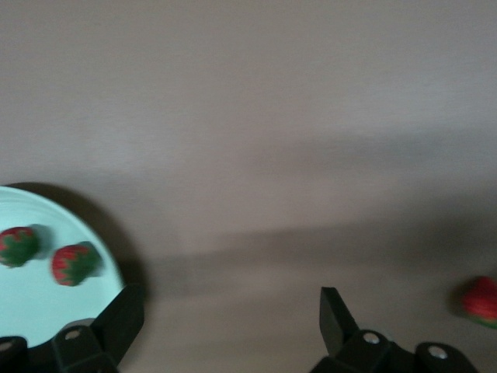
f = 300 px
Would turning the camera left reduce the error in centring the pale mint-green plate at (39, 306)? yes
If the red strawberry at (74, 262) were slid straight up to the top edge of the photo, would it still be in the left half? yes
